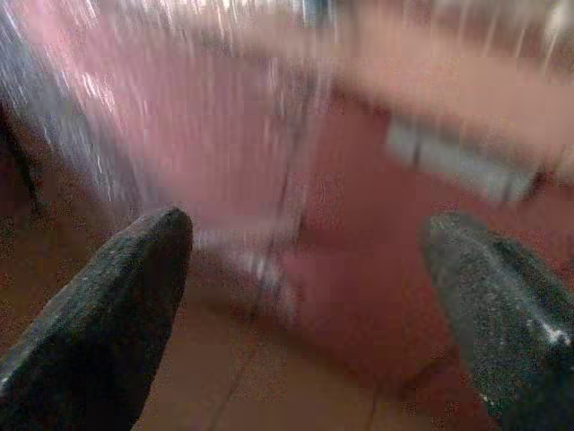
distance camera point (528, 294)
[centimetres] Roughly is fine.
6 cm
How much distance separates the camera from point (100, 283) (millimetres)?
63 mm
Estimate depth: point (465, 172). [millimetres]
317 mm
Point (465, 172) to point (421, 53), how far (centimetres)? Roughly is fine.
11 cm
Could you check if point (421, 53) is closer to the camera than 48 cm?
yes
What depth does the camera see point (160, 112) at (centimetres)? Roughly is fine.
39 cm
